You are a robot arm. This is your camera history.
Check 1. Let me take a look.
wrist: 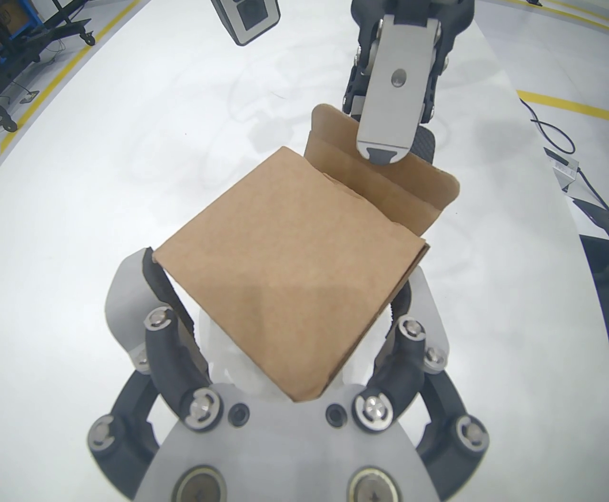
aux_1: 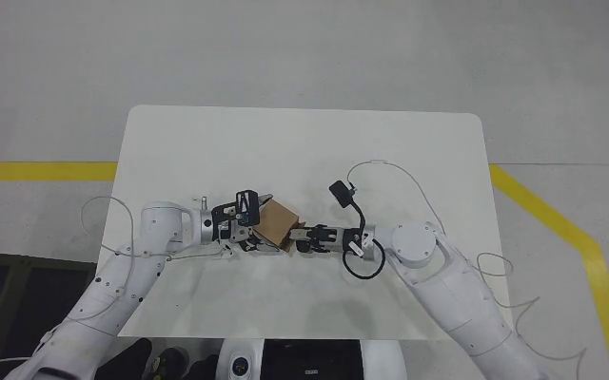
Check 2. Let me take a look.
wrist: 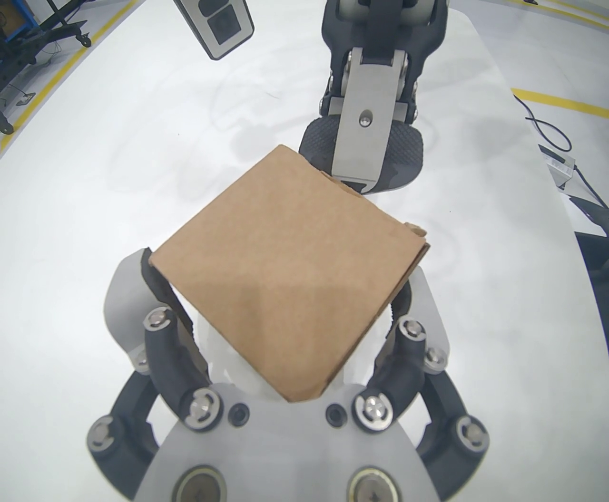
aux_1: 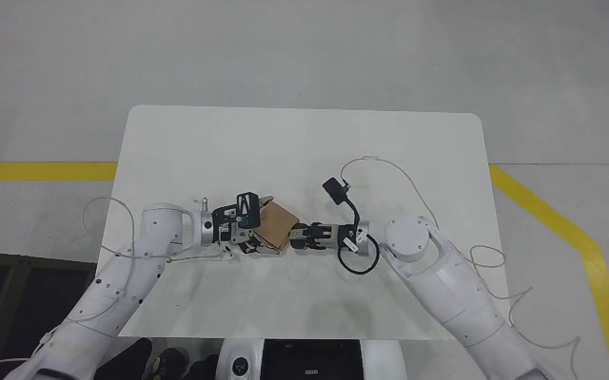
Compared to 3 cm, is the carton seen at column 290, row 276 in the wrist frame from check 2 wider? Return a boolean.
true

